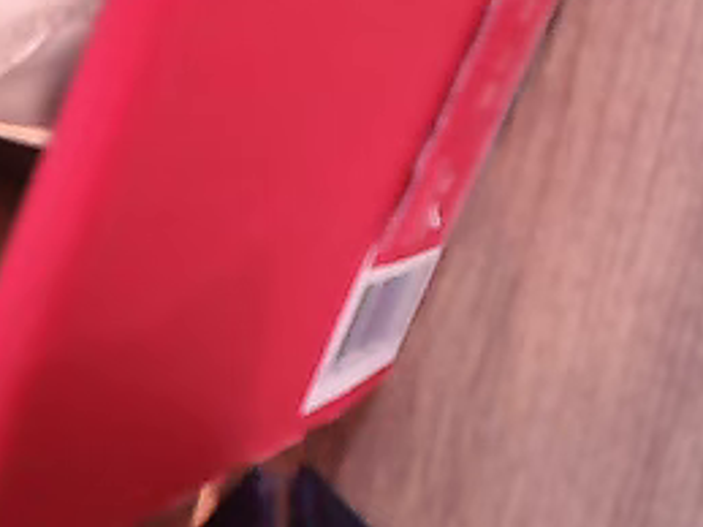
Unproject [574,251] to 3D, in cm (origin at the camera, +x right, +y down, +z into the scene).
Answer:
(3.3, -0.2, 18.9)

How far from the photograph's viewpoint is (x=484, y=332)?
0.636 ft

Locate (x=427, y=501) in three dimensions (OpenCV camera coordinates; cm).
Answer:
(1.2, 3.8, 19.8)

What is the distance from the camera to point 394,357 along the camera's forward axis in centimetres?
19.6

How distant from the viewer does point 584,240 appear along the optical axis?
18.8cm

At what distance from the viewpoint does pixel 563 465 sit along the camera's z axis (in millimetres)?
191

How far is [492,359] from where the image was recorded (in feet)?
0.64

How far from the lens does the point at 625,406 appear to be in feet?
0.62

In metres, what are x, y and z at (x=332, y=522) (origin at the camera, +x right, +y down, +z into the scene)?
(-0.002, 0.024, 0.115)

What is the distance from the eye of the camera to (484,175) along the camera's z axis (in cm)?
19.3

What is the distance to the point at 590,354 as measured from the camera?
189 mm

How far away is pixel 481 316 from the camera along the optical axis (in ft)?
0.64
